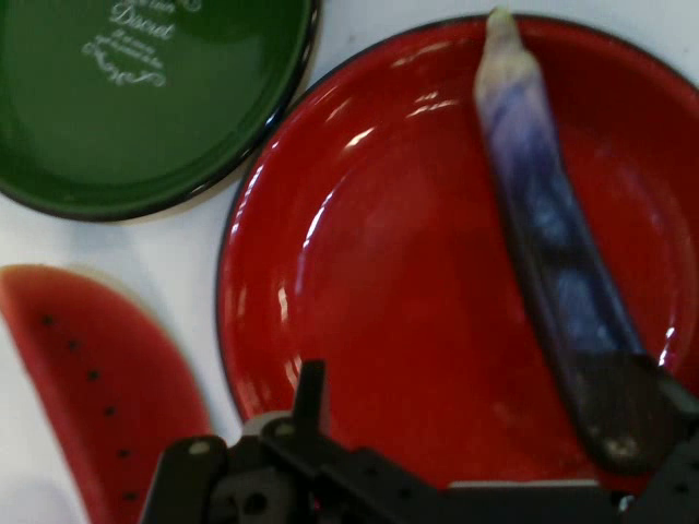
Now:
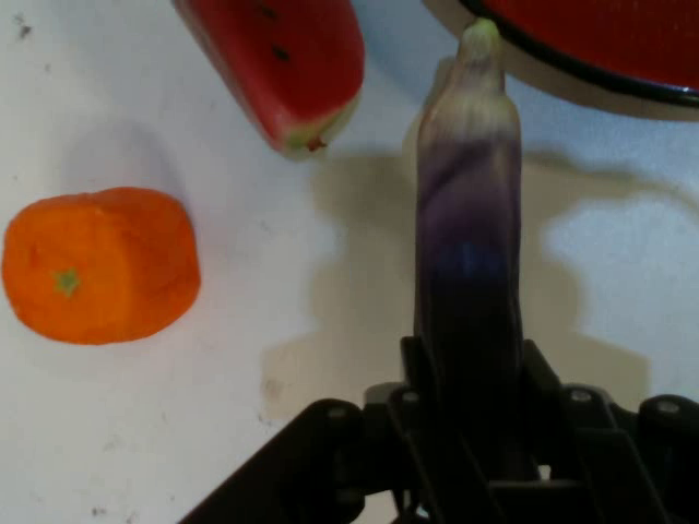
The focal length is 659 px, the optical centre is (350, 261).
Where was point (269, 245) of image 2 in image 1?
out of view
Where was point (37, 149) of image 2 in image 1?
out of view
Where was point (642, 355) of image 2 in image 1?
out of view
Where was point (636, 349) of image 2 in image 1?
out of view
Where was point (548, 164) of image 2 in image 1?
out of view
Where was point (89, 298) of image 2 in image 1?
out of view
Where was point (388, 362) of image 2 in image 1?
out of view
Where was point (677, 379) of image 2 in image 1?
out of view
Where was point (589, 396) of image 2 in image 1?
on the gripper
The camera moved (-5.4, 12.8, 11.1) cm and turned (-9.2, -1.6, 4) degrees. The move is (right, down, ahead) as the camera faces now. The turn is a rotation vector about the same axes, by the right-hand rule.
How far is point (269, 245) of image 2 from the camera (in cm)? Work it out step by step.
Same point in image 1: out of view, so can't triangulate
Depth by eye ≈ 26.3 cm
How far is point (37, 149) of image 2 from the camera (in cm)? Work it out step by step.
Same point in image 1: out of view, so can't triangulate
Depth by eye ≈ 28.1 cm
